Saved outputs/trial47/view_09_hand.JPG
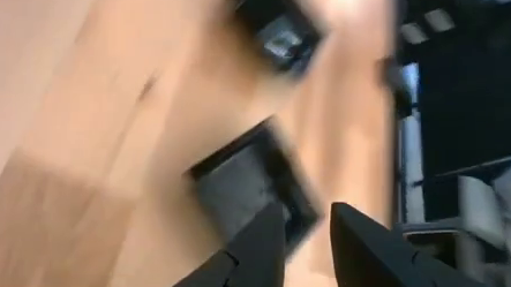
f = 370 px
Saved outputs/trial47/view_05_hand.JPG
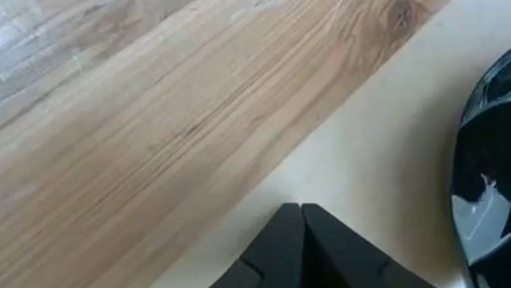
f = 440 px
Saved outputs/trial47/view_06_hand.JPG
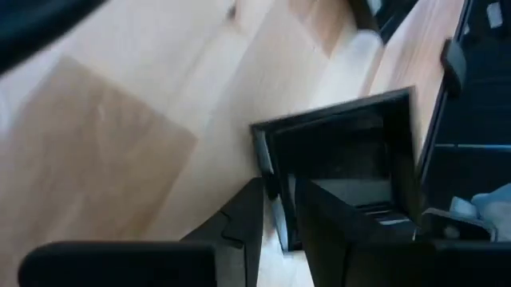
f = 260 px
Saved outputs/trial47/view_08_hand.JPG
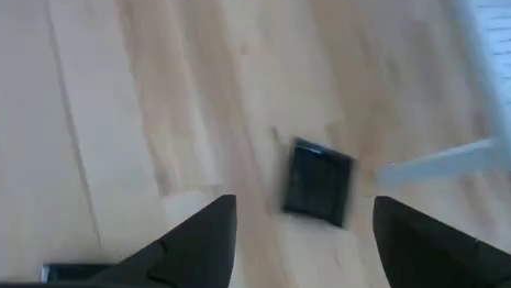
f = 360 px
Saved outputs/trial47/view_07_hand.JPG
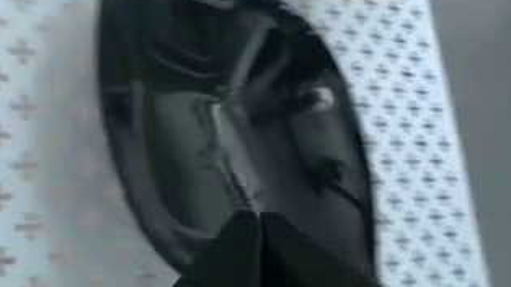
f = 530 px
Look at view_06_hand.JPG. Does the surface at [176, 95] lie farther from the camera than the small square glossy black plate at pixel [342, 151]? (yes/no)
No.
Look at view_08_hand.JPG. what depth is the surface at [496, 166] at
The picture puts the surface at [496, 166] at a depth of 22.0 centimeters.
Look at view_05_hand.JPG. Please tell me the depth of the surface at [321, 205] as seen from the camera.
The surface at [321, 205] is at a depth of 11.6 centimeters.
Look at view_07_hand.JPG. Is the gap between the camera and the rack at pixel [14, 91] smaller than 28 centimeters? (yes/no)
Yes.
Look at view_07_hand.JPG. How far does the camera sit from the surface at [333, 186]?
From the look of it, the surface at [333, 186] is 16.3 centimeters from the camera.
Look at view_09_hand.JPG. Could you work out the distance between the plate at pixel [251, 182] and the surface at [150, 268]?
The distance from the plate at pixel [251, 182] to the surface at [150, 268] is 6.1 centimeters.
